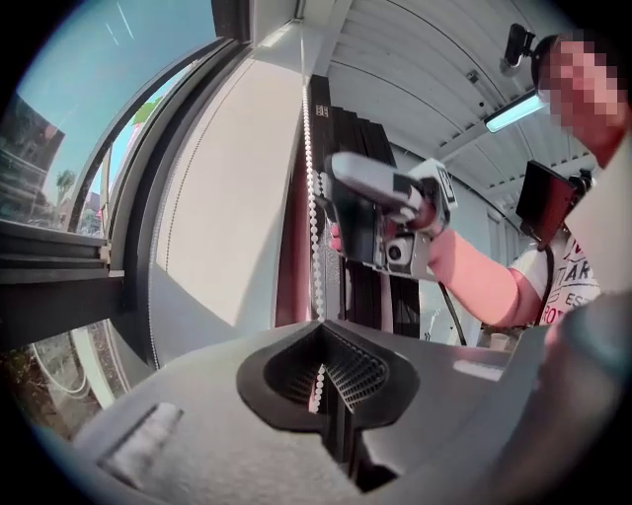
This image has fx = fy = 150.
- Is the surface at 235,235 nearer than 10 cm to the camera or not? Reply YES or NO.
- NO
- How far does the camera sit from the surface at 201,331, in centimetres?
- The depth is 20.4 cm.
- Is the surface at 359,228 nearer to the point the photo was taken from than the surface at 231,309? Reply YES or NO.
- YES
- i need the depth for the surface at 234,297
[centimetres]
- Depth: 22.2 cm.
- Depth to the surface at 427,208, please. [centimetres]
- Roughly 14.3 cm.
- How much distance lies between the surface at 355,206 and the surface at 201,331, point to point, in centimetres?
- I get 31.6 cm.
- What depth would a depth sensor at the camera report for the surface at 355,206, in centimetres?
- 16.2 cm or so.
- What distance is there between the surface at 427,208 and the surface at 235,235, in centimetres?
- They're about 27.5 cm apart.
